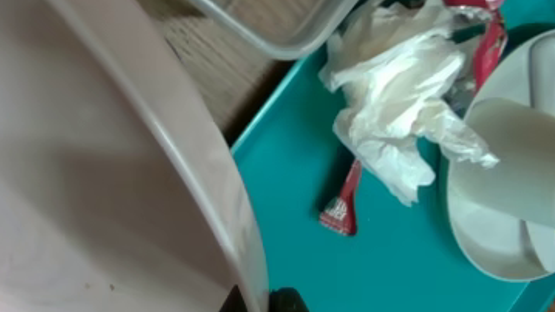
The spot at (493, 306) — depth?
0.410m
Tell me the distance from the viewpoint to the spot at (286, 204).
0.312m
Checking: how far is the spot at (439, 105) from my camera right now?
0.263m
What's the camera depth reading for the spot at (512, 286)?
0.412m
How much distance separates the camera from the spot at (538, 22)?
0.346m
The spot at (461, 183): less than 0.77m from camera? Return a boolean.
True
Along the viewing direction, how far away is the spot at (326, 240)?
0.330m
